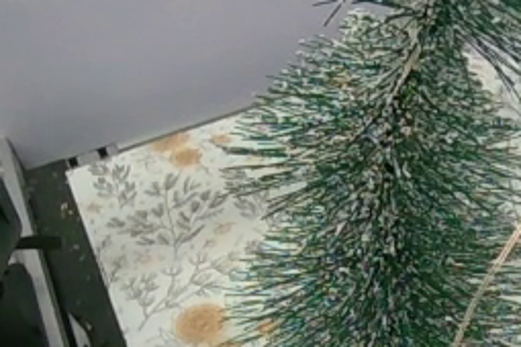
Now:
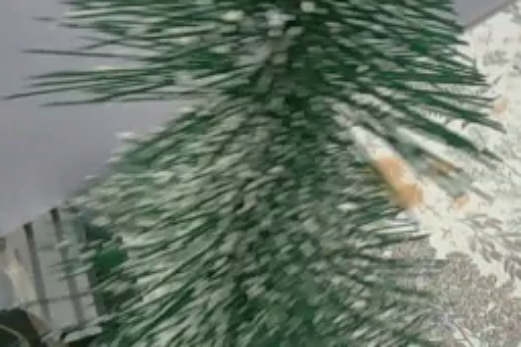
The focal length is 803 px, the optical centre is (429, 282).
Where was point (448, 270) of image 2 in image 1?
hidden
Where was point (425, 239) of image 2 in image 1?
hidden
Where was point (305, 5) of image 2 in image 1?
moved
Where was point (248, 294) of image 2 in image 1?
moved
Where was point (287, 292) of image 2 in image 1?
moved
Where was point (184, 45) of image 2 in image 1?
moved
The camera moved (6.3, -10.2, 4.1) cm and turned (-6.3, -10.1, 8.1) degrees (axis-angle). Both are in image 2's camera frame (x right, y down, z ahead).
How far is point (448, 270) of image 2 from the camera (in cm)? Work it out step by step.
Same point in image 1: hidden, so can't triangulate
Depth by eye: about 60.3 cm
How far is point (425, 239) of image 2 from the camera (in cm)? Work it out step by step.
Same point in image 1: hidden, so can't triangulate
Depth by eye: about 62.5 cm
